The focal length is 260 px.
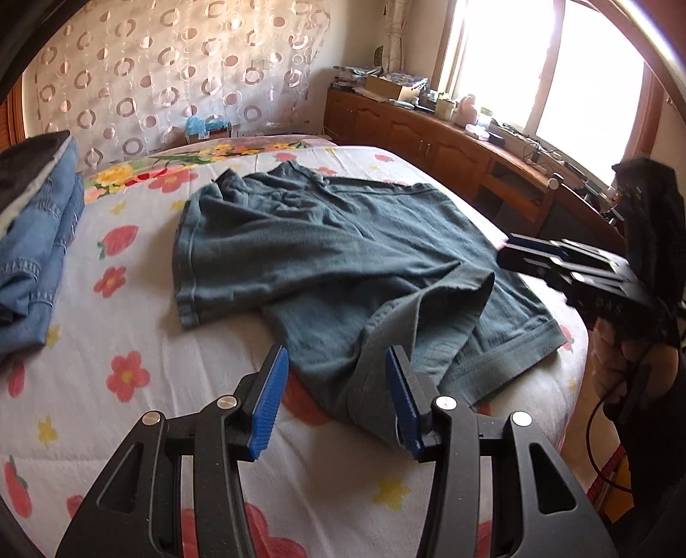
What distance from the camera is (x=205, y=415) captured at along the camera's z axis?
0.07 m

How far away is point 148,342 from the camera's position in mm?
133

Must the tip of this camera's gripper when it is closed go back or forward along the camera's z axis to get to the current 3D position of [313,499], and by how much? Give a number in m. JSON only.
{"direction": "back", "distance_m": 0.034}

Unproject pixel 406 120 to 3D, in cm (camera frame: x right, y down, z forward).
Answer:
(38.9, -92.9, 121.0)

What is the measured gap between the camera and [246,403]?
2.96 inches

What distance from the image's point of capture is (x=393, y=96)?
127.0 cm

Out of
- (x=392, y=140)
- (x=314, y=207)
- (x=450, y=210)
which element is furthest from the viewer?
(x=392, y=140)

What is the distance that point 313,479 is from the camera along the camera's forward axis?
10.4 centimetres

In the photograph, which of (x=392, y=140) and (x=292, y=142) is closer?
(x=292, y=142)

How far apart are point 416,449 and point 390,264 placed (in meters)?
0.14

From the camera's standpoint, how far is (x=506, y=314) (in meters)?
0.19

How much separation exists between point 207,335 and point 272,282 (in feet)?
0.18

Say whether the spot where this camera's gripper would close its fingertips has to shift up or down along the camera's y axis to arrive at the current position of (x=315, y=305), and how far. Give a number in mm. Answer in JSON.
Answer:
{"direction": "up", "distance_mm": 25}

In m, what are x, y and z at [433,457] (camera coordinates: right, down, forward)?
(0.028, 0.048, 0.061)

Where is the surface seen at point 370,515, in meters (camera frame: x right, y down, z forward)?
(0.017, 0.110, 0.094)

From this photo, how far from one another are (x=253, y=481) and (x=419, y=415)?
0.09 metres

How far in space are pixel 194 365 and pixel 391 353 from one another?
108mm

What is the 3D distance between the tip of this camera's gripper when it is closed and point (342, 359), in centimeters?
1.5

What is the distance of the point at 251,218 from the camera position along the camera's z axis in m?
0.20

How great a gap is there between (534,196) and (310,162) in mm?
1066

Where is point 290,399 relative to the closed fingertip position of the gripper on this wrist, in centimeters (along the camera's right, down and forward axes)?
(-2.4, 2.3, 0.0)

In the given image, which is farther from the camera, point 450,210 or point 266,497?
point 450,210

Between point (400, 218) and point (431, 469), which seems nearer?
point (431, 469)

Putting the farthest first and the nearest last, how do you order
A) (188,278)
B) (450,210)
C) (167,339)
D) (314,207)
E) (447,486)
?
1. (450,210)
2. (314,207)
3. (188,278)
4. (167,339)
5. (447,486)

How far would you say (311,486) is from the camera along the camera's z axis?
0.333 feet

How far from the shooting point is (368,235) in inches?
8.98

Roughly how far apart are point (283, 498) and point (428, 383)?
0.09 m
